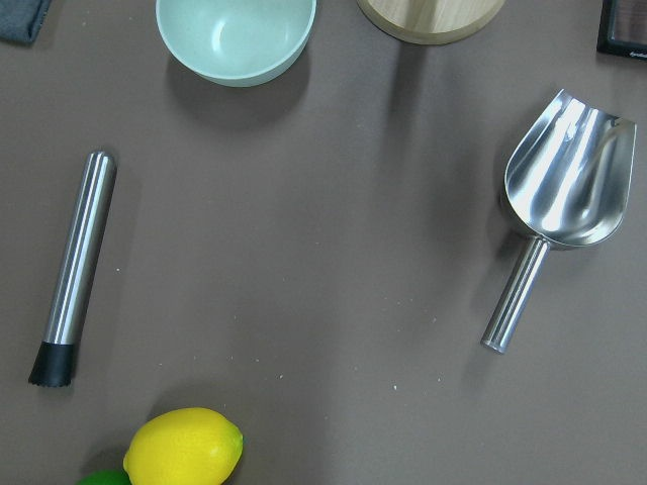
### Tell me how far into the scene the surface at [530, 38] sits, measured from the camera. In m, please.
About 0.429 m

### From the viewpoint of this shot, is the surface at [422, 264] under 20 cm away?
No

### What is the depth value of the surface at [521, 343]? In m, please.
About 0.394 m

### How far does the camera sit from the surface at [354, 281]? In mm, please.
About 408 mm

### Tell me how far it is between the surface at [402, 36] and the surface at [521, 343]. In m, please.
About 0.293 m

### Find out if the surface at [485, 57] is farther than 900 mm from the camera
No

